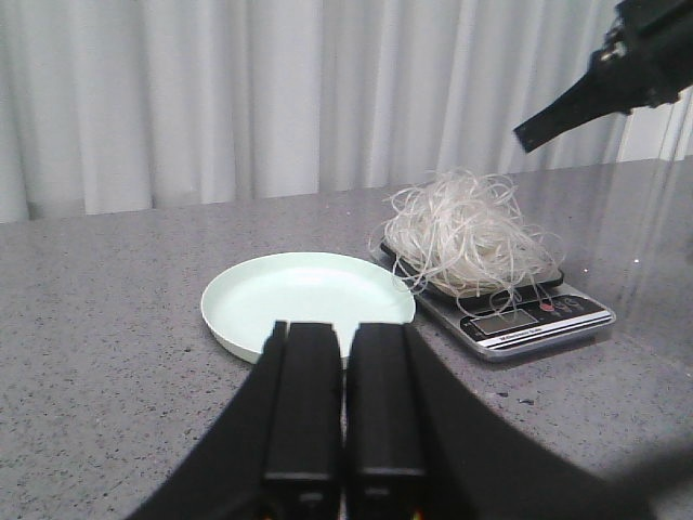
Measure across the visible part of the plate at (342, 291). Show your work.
Physical size ≈ 18.3 cm
Opposite edges: (200, 307), (415, 307)
Size in the image = 415 − 200 = 215 px
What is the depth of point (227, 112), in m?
0.719
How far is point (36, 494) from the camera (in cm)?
29.0
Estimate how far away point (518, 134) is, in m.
0.398
